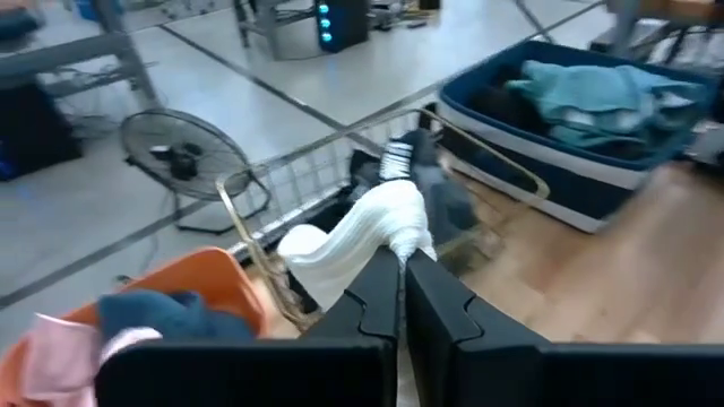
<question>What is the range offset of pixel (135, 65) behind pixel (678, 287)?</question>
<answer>Depth difference is 201 cm.</answer>
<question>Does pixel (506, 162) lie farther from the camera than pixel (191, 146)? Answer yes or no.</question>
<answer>no</answer>
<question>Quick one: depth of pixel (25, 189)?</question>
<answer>It's about 218 cm away.</answer>
